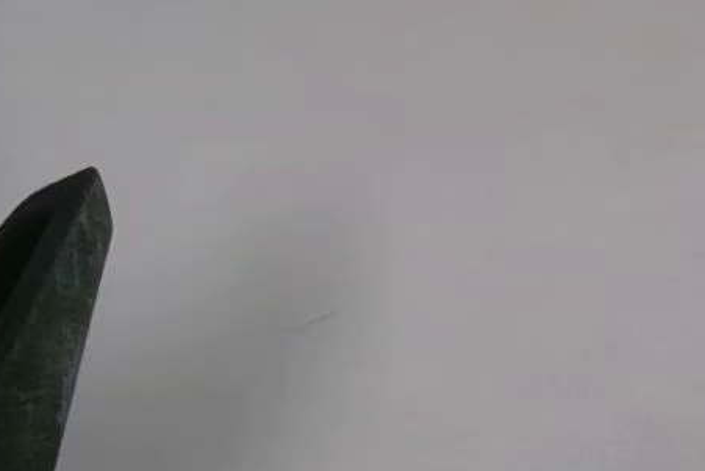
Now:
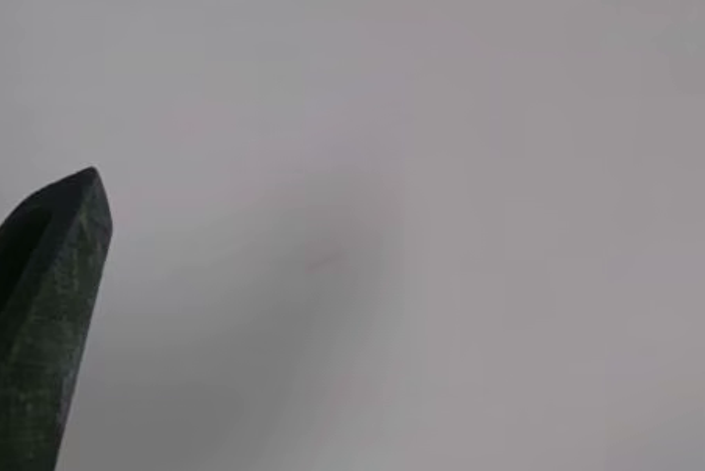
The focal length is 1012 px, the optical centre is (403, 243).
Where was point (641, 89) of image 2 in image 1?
[618, 162]
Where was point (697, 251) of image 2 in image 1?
[674, 314]
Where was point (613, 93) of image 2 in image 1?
[591, 165]
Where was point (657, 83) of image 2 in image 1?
[633, 156]
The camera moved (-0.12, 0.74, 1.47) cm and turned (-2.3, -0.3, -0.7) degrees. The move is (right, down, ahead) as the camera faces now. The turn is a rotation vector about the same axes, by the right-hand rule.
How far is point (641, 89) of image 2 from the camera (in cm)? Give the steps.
In image 1: (618, 162)
Lens distortion: small
With the camera's turn undone = (618, 162) rotated by (2.3, 0.3, 0.7) degrees = (626, 124)
Disparity in y = 124 - 89 = 35 px
Pixels from centre = 124 - 243 = -119 px
Depth = (focal length × move down - pixels from centre × move ahead) / disparity = (1012 × 0.74 - (-119) × 1.47) / 35 = (748.88 - (-174.93)) / 35 = 923.81 / 35 = 26.4 cm
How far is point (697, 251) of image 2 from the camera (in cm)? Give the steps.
In image 1: (674, 314)
Lens distortion: small
With the camera's turn undone = (674, 314) rotated by (2.3, 0.3, 0.7) degrees = (678, 277)
Disparity in y = 277 - 251 = 26 px
Pixels from centre = 277 - 243 = 34 px
Depth = (focal length × move down - pixels from centre × move ahead) / disparity = (1012 × 0.74 - 34 × 1.47) / 26 = (748.88 - 49.98) / 26 = 698.9 / 26 = 26.9 cm
